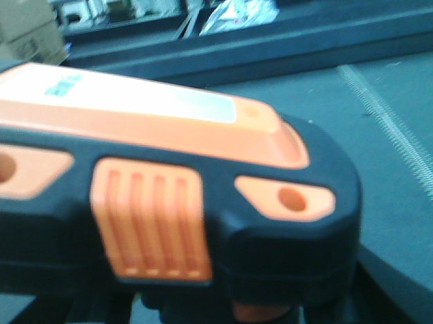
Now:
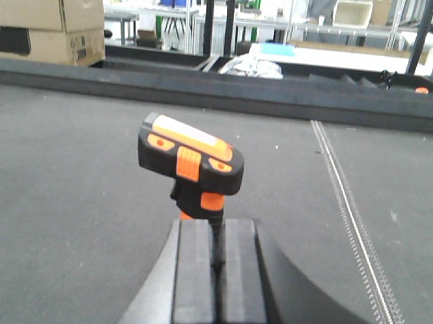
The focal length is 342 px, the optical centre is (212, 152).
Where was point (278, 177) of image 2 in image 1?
hidden
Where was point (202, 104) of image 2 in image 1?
[196, 84]
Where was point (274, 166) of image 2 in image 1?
hidden
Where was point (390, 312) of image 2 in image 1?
out of view
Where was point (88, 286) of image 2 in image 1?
out of view
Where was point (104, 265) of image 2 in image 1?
out of view
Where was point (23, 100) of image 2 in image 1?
out of view
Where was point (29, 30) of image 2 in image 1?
out of view
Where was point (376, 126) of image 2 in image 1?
[424, 51]
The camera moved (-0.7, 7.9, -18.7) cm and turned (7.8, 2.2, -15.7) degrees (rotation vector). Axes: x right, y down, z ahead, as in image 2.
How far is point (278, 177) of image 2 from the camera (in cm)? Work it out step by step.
Match in image 1: hidden, so can't triangulate
Estimated depth: about 62.8 cm
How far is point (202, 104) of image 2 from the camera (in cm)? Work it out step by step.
Match in image 1: (196, 84)
Lens distortion: small
Corrected for the turn = (196, 84) rotated by (-7.8, -2.2, 15.7) degrees = (196, 127)
Shift in y = 127 - 104 = 23 px
Pixels from centre = 127 - 152 = -25 px
Depth = (focal length * move down - pixels from centre * move ahead) / shift = (342 * 7.9 - (-25) * (-18.7)) / 23 = (2701.8 - 467.5) / 23 = 2234.3 / 23 = 97.1 cm
